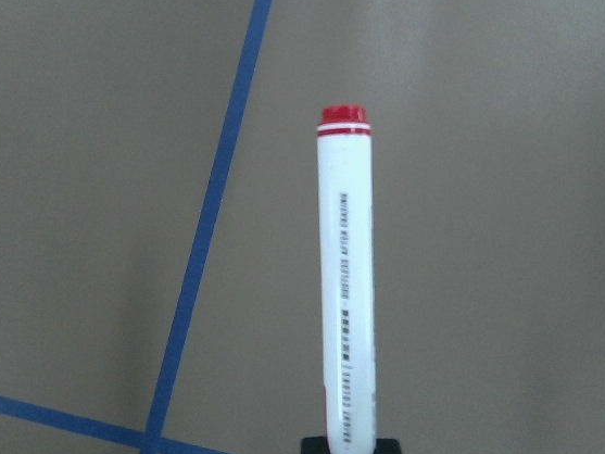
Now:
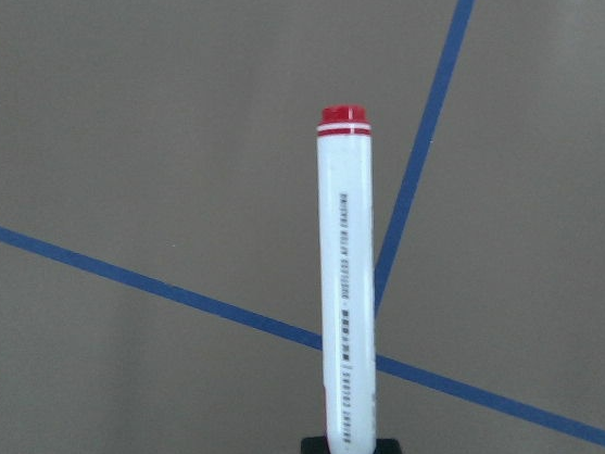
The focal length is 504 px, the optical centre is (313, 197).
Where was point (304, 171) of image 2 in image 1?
[63, 245]
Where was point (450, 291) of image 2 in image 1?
[231, 368]
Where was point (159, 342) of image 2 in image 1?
out of view
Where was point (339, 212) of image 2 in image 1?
moved
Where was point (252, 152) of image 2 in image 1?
[3, 228]
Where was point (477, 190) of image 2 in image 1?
[253, 255]
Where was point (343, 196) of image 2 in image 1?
moved
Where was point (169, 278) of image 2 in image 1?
out of view
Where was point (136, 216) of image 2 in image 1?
out of view
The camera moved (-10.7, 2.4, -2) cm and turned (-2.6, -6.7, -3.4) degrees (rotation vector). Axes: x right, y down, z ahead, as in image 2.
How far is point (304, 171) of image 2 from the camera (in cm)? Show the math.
Match in image 1: (63, 245)
Lens distortion: small
With the camera's turn undone = (63, 245) rotated by (2.6, 6.7, 3.4) degrees = (132, 208)
Disparity in x = 132 - 304 = -172 px
Pixels from centre = 132 - 313 = -181 px
Depth = (focal length * move right - pixels from centre * move ahead) / disparity = (504 * (-10.7) - (-181) * (-2)) / (-172) = (-5392.8 - 362) / (-172) = -5754.8 / (-172) = 33.5 cm
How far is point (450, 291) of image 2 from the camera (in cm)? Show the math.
Match in image 1: (231, 368)
Lens distortion: small
With the camera's turn undone = (231, 368) rotated by (2.6, 6.7, 3.4) degrees = (282, 338)
Disparity in x = 282 - 450 = -168 px
Pixels from centre = 282 - 313 = -31 px
Depth = (focal length * move right - pixels from centre * move ahead) / disparity = (504 * (-10.7) - (-31) * (-2)) / (-168) = (-5392.8 - 62) / (-168) = -5454.8 / (-168) = 32.5 cm
